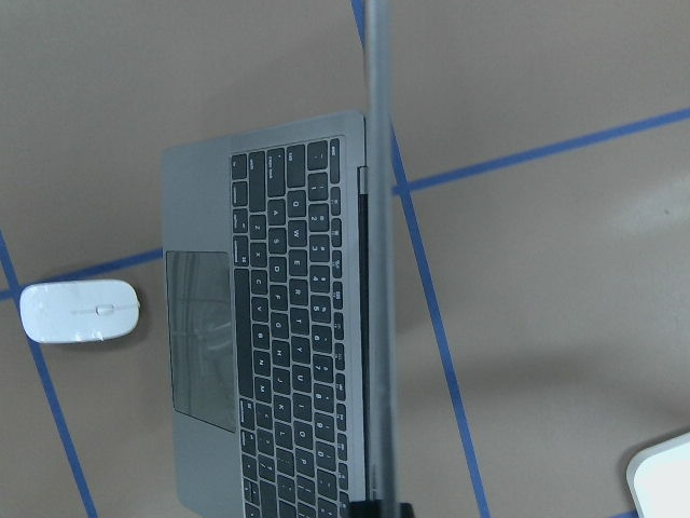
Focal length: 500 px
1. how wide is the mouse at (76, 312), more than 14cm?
nope
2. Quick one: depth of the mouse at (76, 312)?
47.5cm
